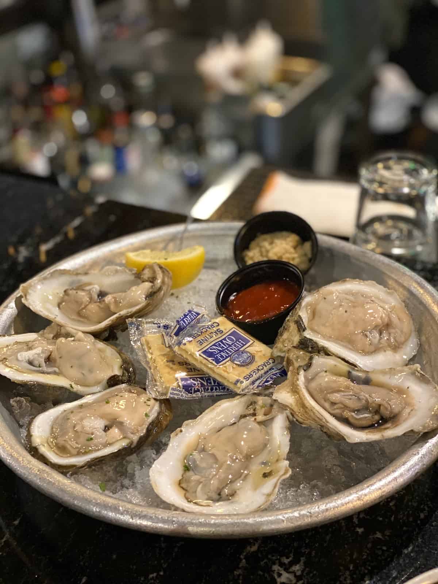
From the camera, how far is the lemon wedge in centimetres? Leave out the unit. 66.1
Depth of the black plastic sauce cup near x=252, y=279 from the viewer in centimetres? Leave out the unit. 66.1
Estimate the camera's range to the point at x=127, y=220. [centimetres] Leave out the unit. 80.6
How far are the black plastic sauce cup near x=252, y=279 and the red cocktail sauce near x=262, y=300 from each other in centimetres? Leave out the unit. 2.3
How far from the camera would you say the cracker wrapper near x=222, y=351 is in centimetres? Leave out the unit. 58.5
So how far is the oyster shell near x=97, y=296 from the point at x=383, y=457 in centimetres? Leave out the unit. 23.6
